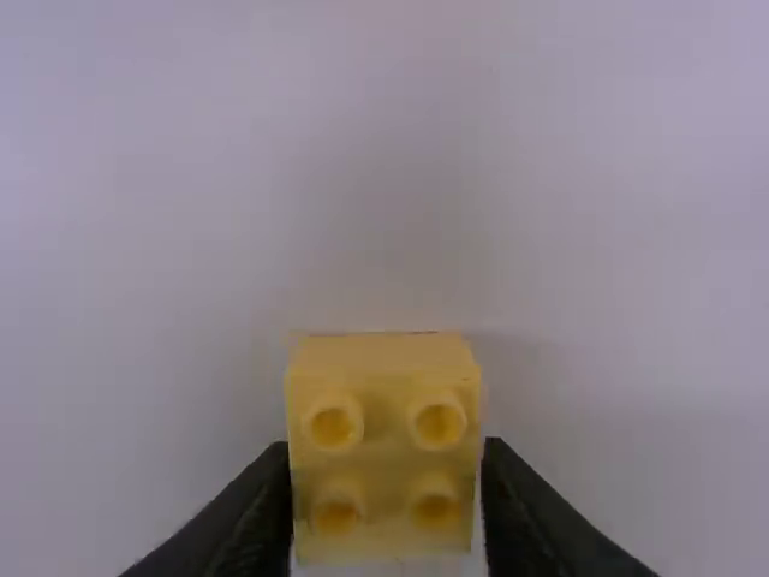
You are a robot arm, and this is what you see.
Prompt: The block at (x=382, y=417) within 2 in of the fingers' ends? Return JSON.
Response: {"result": true}

